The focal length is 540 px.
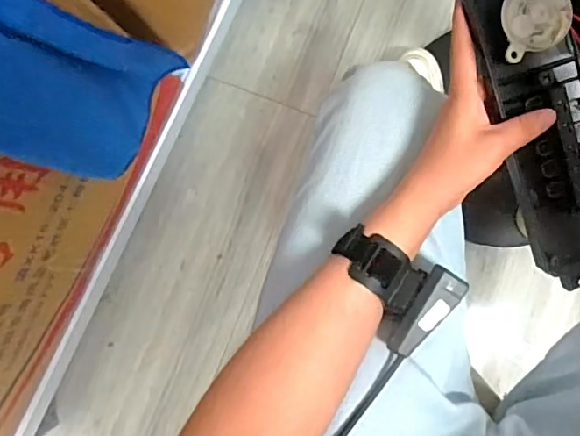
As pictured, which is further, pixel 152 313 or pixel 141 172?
pixel 152 313

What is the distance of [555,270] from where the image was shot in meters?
0.41

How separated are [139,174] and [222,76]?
262mm

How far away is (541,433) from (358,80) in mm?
329

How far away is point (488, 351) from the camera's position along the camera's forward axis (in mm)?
987

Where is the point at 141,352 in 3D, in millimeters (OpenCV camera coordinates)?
(-249, 233, 1051)

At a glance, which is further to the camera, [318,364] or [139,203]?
[139,203]

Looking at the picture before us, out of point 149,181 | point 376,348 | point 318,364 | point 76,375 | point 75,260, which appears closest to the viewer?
point 318,364

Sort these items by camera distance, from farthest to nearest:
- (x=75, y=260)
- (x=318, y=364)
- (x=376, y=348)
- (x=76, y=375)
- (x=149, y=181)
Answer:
(x=76, y=375) > (x=149, y=181) > (x=75, y=260) > (x=376, y=348) > (x=318, y=364)

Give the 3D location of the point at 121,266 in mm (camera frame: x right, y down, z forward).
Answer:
(-278, 80, 1025)

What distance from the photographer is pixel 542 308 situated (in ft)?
3.14

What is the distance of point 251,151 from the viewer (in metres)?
1.03

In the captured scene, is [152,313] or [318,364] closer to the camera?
[318,364]

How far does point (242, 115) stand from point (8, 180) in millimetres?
500

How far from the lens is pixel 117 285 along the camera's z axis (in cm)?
103.1

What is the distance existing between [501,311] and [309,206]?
0.69 metres

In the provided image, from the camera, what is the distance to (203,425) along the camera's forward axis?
14.00 inches

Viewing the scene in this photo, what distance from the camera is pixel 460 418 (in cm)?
44.5

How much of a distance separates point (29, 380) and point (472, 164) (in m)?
0.73

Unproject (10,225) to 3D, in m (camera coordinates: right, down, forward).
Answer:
(-0.276, 0.005, 0.628)

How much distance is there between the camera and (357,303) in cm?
37.9

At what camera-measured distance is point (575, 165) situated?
0.39m

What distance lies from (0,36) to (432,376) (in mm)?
432
